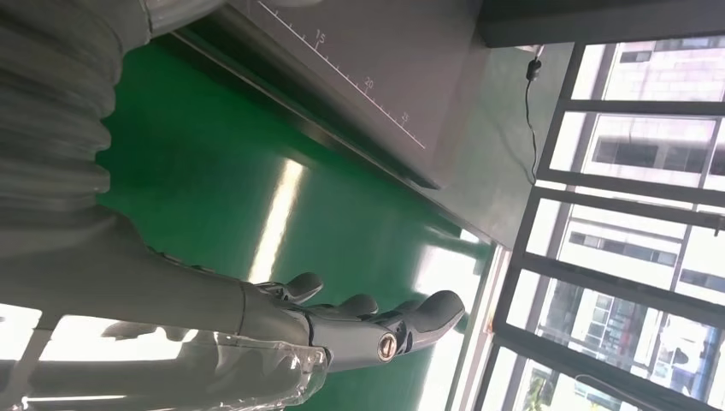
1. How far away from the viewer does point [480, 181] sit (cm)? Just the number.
44.8
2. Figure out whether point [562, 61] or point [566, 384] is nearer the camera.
point [562, 61]
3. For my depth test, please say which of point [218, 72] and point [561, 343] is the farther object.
point [561, 343]
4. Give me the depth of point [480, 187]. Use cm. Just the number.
44.9
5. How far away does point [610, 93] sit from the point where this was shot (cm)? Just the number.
242.0
